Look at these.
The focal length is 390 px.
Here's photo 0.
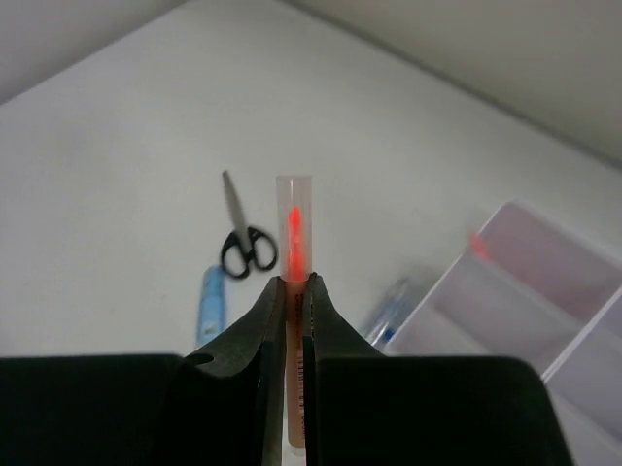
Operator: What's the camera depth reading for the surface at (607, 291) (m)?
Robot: About 0.267 m
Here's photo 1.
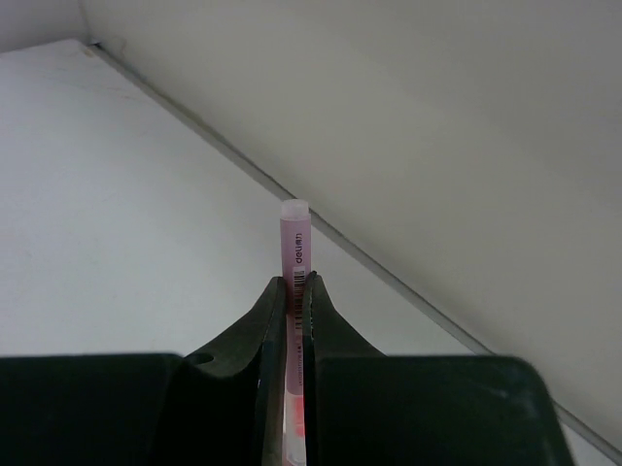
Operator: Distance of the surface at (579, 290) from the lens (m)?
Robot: About 0.345 m
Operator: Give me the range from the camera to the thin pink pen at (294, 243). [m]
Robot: About 0.141 m
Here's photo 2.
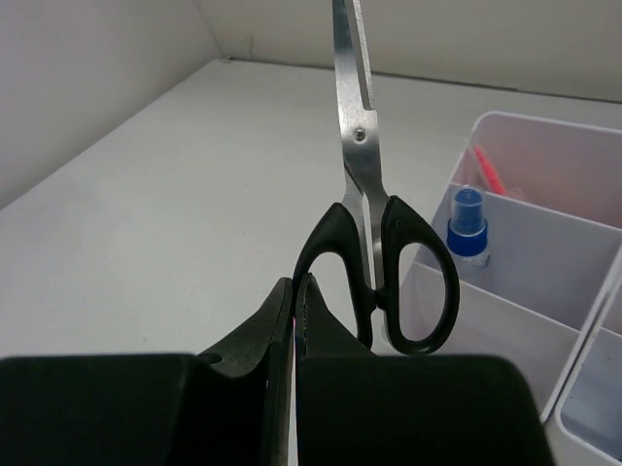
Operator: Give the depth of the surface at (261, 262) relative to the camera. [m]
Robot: About 0.393 m
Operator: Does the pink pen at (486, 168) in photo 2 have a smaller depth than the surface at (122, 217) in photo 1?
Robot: Yes
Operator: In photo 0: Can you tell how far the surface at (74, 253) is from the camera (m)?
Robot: About 0.445 m
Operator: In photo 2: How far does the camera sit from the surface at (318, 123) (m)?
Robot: About 0.539 m
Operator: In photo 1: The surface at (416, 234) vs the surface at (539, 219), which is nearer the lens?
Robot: The surface at (539, 219)
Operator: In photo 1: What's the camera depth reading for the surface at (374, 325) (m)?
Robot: About 0.441 m
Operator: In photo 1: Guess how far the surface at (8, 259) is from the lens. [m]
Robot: About 0.401 m
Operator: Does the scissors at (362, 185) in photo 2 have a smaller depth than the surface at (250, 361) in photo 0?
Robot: No
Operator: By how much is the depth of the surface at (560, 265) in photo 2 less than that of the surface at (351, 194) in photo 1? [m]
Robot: 0.257 m
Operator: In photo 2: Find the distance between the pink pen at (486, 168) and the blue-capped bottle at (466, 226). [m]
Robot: About 0.054 m
